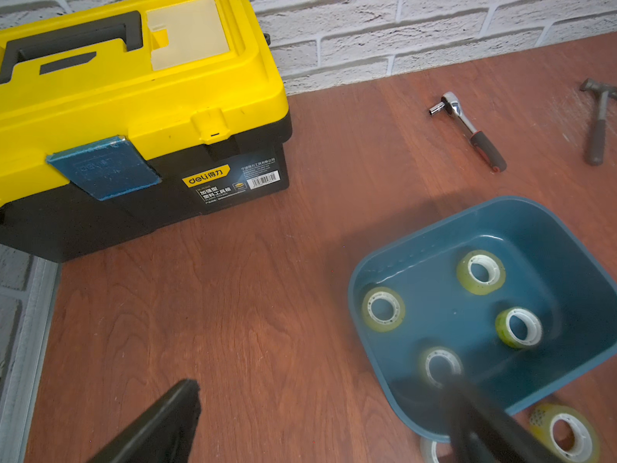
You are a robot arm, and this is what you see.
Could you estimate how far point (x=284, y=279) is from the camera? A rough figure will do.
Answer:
34 cm.
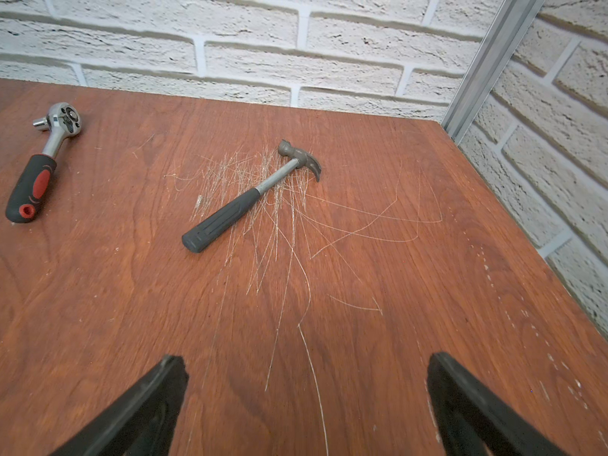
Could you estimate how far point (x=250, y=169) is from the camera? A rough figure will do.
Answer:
28 cm.
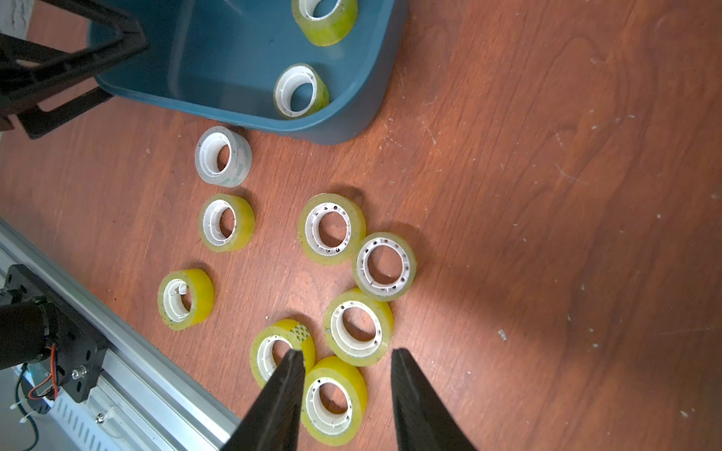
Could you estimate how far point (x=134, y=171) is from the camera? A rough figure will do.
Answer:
27 cm.
